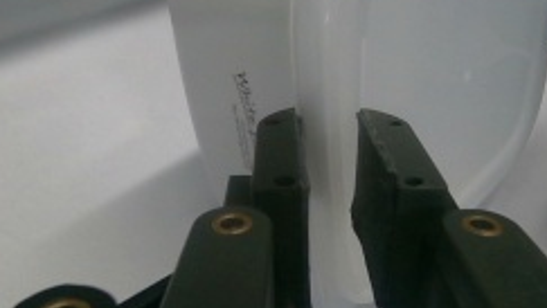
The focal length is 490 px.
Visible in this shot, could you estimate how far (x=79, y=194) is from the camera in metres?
0.175

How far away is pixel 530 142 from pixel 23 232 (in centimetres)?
26.0

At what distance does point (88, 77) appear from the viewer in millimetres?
203

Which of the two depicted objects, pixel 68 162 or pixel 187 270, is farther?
pixel 68 162

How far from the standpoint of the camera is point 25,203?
0.167 meters

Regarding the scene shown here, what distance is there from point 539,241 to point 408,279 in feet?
0.620

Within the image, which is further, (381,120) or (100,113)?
(100,113)

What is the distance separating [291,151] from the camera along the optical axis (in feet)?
0.299

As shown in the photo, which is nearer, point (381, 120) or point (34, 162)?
point (381, 120)

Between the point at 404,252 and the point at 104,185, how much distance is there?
0.130 metres

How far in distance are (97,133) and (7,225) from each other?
4.7 cm

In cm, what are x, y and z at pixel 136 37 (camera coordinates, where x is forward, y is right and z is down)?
(22.3, -6.1, -5.2)

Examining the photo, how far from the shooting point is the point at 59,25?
212mm

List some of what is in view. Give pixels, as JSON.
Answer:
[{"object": "white container", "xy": [241, 102]}]

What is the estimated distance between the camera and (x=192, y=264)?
66mm

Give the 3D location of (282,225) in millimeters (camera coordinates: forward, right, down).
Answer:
(80, 2, 12)

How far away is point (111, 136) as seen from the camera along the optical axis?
192 mm

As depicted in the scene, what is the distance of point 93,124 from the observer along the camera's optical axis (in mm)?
192
